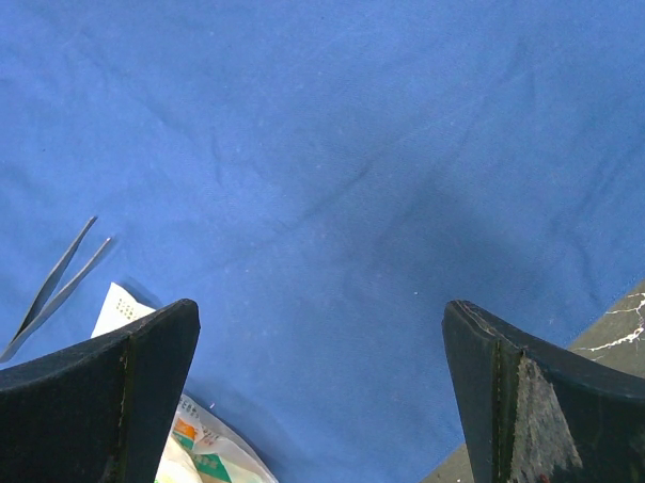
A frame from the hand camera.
Work out how far the gripper fingertips are from the tweezers. Use inches. 10.0
